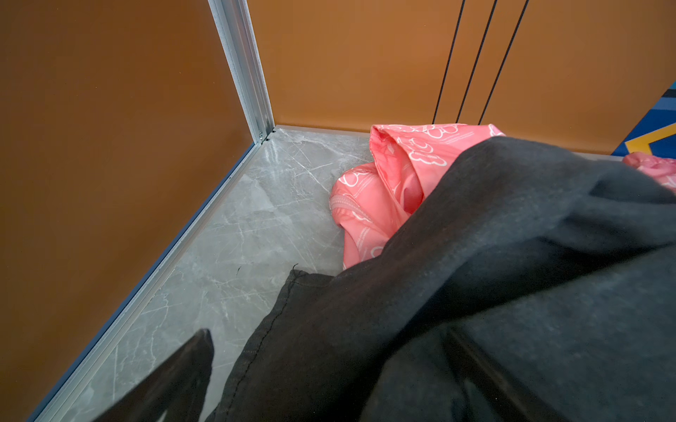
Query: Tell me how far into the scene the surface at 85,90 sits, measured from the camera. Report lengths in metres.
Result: Close to 0.230 metres.
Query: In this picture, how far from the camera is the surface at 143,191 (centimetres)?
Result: Somewhere near 30.1 centimetres.
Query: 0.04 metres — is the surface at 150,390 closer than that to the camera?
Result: no
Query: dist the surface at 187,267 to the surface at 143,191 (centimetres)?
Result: They're about 11.5 centimetres apart.
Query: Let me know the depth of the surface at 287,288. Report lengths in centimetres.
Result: Close to 23.8 centimetres.
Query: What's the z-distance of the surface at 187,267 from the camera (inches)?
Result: Depth: 10.8 inches.
